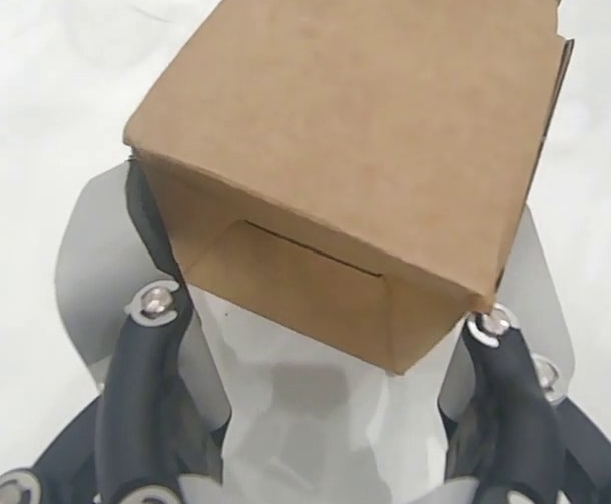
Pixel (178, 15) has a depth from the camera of 0.214 meters.
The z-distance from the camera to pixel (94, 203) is 0.097 meters.
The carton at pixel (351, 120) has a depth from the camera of 0.098 meters.
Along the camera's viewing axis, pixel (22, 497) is 0.075 meters out.
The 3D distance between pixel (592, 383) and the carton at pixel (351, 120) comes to 0.135 meters.
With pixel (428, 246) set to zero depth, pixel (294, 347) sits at 0.072 meters.
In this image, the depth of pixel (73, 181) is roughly 0.175 meters.
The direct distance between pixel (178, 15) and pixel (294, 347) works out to 0.160 meters.
